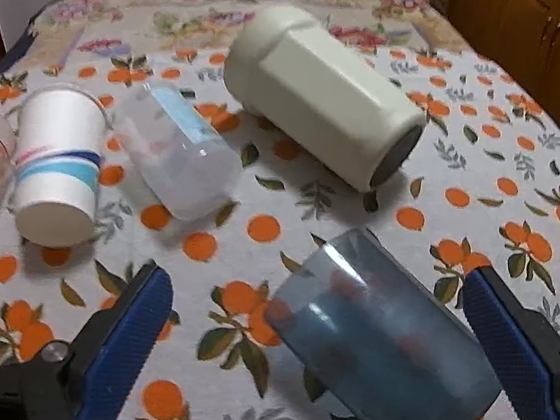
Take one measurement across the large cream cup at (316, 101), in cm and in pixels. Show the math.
Physical size: about 7.6 cm
Edge pixels: (289, 137), (356, 51)
Size in the image = sqrt((356 - 289)^2 + (137 - 51)^2) = 109 px
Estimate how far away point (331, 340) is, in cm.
14.4
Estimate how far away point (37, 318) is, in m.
0.165
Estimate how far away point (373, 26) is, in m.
1.156
